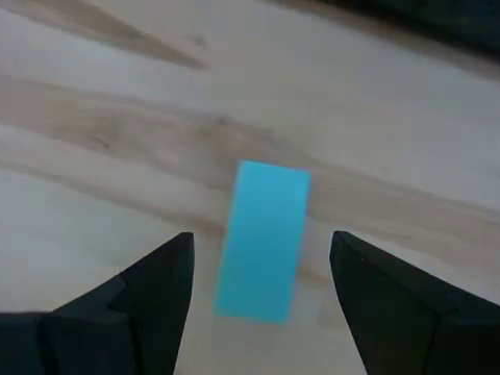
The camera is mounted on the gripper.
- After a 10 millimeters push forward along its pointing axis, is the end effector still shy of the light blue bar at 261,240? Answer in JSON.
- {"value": true}
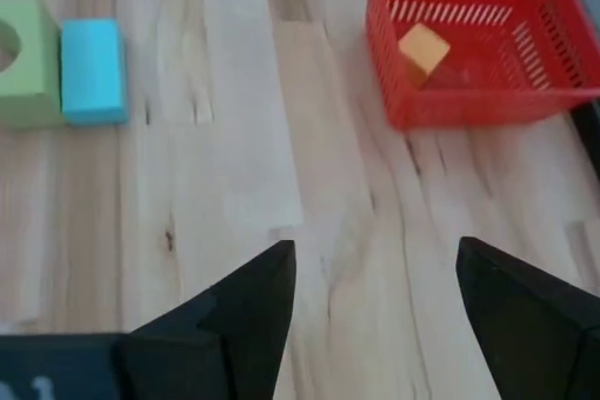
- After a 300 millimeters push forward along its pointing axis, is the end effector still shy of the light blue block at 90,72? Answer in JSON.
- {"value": false}
